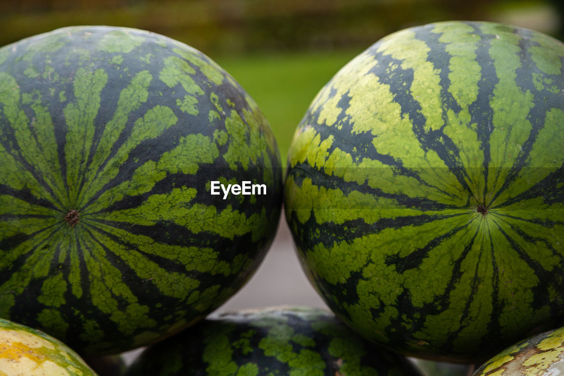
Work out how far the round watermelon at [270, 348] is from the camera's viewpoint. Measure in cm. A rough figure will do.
65 cm, roughly.

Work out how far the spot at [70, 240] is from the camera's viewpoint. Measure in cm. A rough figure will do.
Somewhere near 57 cm.

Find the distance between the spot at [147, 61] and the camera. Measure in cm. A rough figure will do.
It's roughly 60 cm from the lens.

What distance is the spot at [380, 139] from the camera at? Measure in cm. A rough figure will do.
Roughly 57 cm.

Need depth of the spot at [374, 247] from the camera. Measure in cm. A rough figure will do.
57 cm or so.

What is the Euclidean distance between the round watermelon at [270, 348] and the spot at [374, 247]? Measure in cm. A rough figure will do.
Roughly 14 cm.

